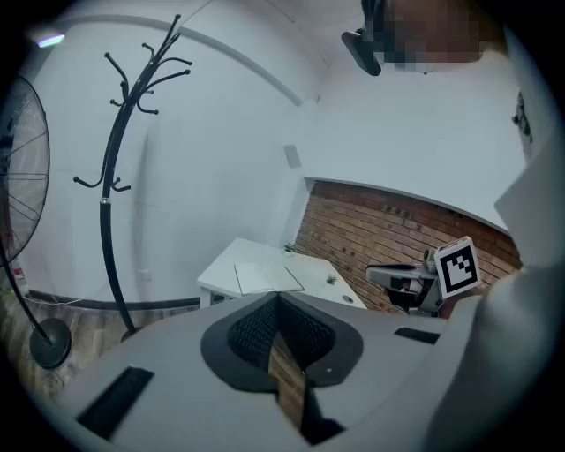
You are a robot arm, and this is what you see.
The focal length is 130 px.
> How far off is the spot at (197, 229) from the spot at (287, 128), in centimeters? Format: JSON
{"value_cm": 119.2}
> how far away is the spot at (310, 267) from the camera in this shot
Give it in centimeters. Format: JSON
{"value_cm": 86.7}
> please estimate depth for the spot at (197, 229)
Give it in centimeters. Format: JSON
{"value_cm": 89.4}
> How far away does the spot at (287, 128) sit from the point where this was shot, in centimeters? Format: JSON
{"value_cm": 110.4}
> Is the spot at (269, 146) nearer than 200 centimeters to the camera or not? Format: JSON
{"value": true}
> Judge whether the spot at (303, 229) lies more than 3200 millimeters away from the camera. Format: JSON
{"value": false}
